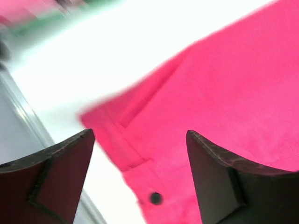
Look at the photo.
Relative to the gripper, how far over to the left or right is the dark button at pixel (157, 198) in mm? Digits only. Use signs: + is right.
+24

